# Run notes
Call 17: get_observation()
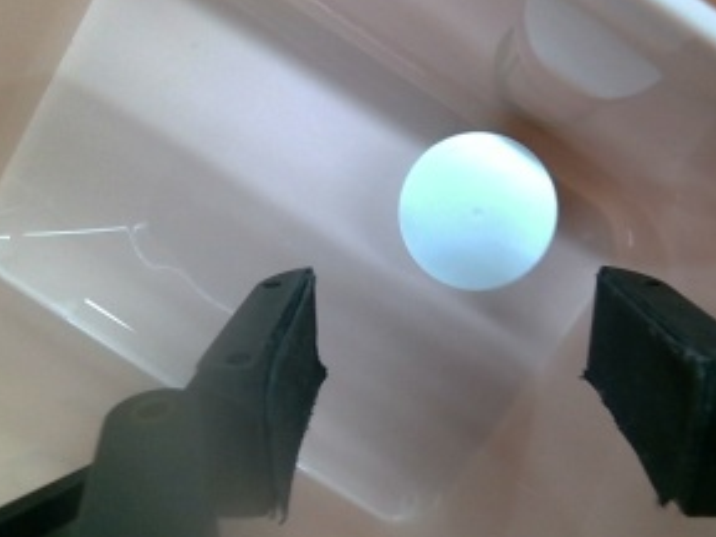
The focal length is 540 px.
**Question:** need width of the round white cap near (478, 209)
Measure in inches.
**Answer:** 1.6 inches

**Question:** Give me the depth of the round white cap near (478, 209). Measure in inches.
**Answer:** 5.4 inches

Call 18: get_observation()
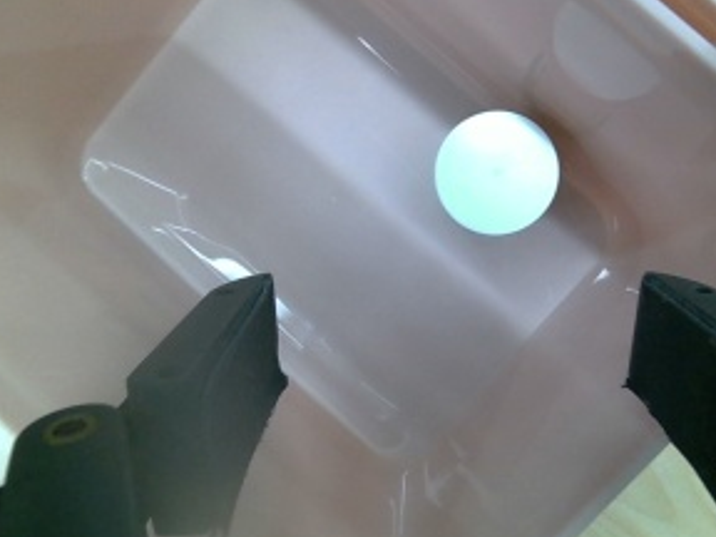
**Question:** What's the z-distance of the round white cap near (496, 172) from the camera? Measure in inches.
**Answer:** 6.9 inches

